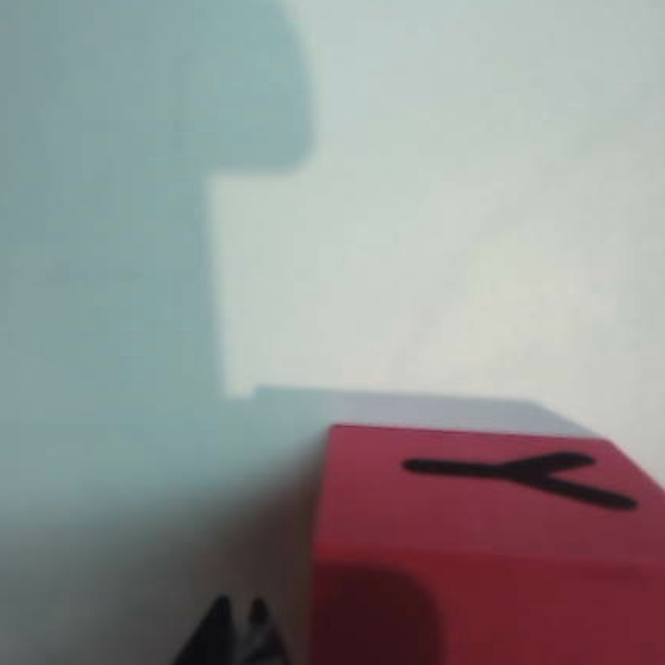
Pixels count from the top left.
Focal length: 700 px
1. how far should the hand go to the side and up or down to be in front of the red block
a. left by 3 cm, up by 1 cm
b. right by 3 cm, up by 1 cm
b
